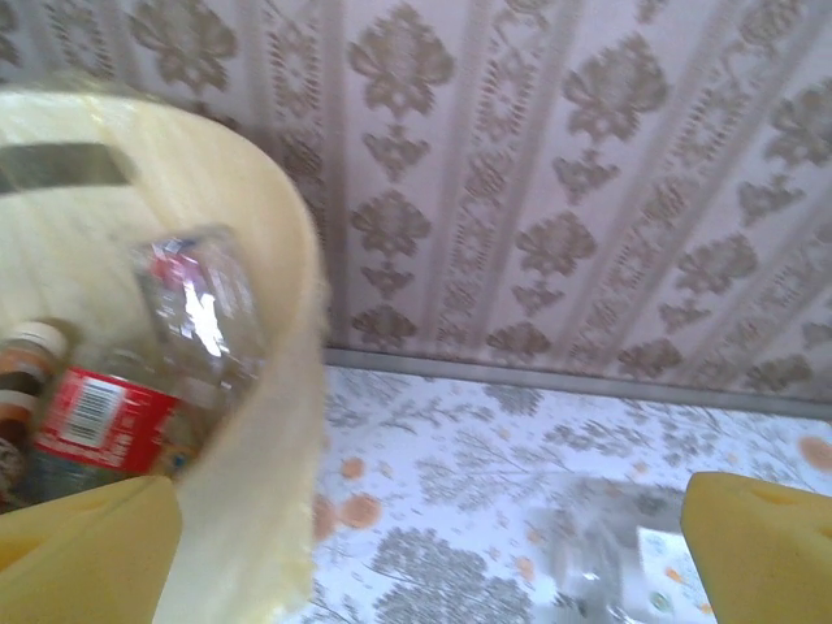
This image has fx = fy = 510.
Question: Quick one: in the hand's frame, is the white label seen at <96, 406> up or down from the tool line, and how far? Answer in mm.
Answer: The gripper should go 92 mm down.

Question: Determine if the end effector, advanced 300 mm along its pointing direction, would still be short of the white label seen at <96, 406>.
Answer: no

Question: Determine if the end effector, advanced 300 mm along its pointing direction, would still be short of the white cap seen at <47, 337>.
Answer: no

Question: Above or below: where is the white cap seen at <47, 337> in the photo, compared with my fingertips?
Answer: In the photo, the white cap seen at <47, 337> is above the fingertips.

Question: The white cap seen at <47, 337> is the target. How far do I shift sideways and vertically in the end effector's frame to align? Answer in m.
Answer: The gripper should go 0.245 m left and 0.085 m down.

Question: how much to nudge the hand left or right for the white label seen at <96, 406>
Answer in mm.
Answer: 178 mm left, approximately.

